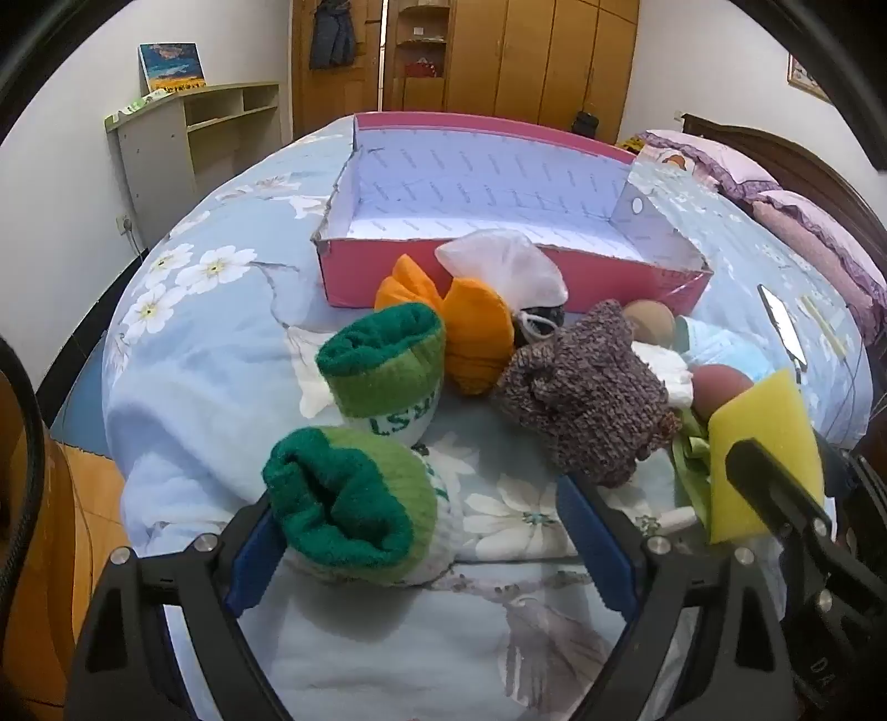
the green knit sock near [380, 366] width, estimated	0.044m
larger camera distance the pink box or the green knit sock near [380, 366]	The pink box
straight-line distance the green knit sock near [380, 366] to the pink box near [423, 178]	0.250m
